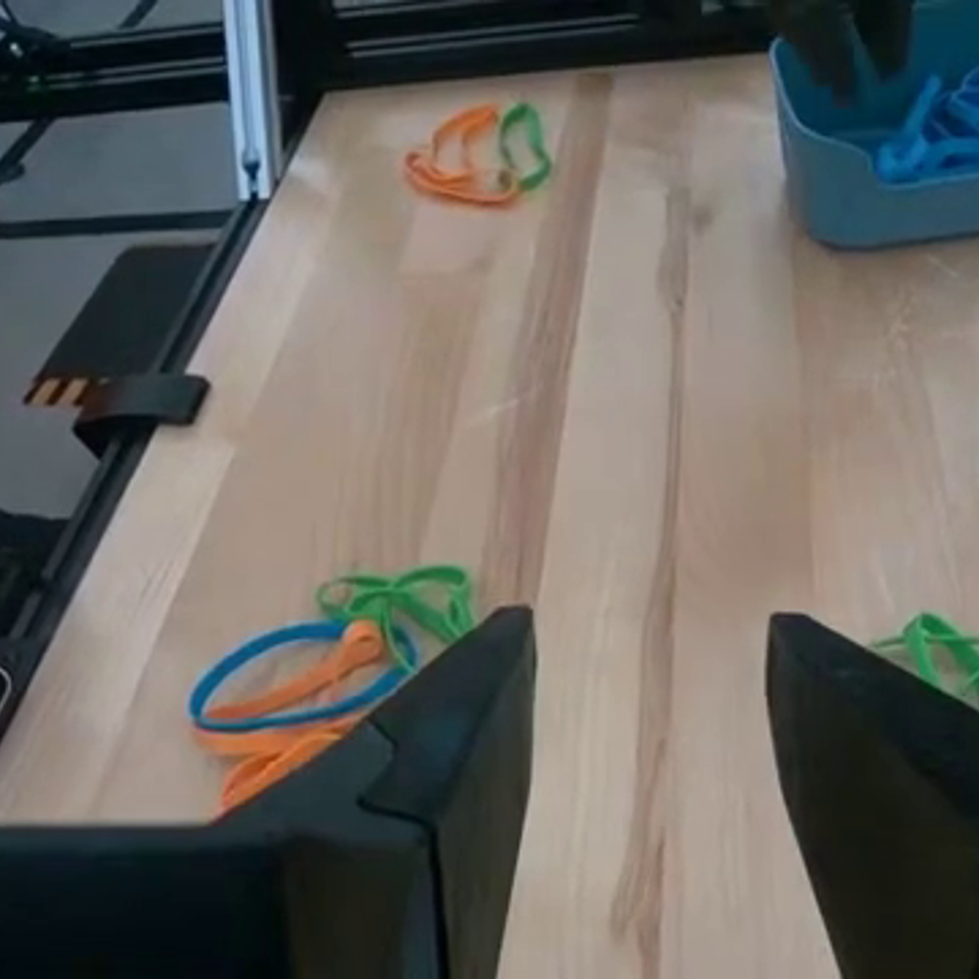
How far in front of the tool tip does the blue basket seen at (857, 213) sit along the tool axis, ignoring sideways offset?
Answer: 290 millimetres from the fingertips.
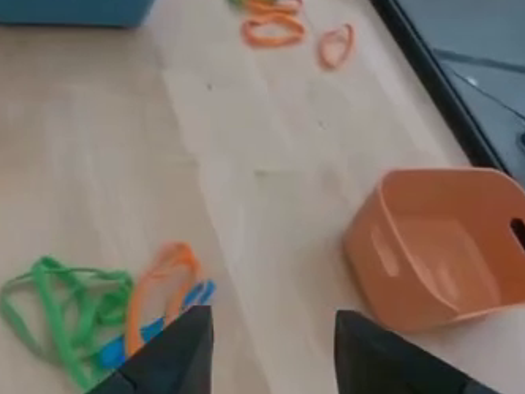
How far in front of the tool tip does the orange basket seen at (456, 257) sit along the tool axis, ignoring sideways offset?
Answer: 279 millimetres from the fingertips.
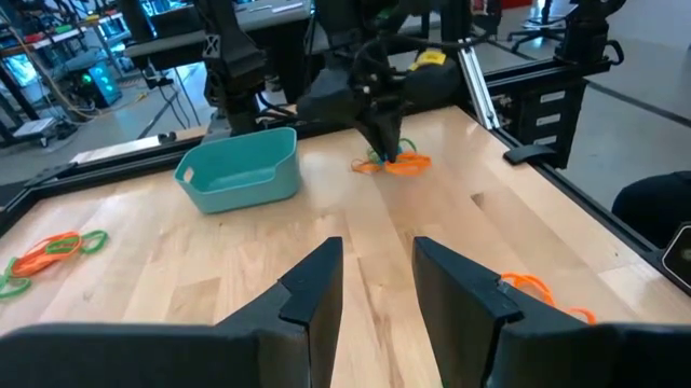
How far in front of the tool tip does the teal basket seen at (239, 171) sit along the tool axis, ignoring sideways offset?
Answer: 393 millimetres from the fingertips.
